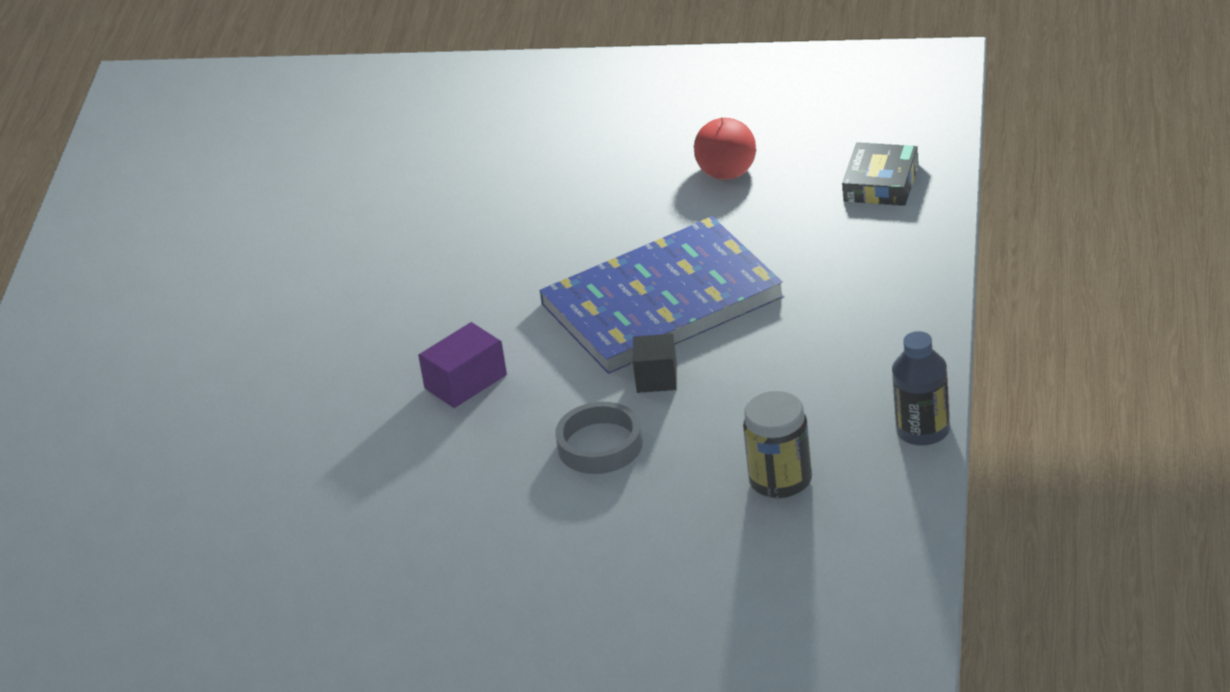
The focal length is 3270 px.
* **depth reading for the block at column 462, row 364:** 3.57m
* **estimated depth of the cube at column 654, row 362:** 3.55m
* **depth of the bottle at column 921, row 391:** 3.42m
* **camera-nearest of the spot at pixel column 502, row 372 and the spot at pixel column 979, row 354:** The spot at pixel column 502, row 372
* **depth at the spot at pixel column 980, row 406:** 4.81m
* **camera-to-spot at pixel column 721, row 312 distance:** 3.65m
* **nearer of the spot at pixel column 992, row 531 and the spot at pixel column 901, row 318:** The spot at pixel column 901, row 318
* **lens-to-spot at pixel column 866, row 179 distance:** 3.80m
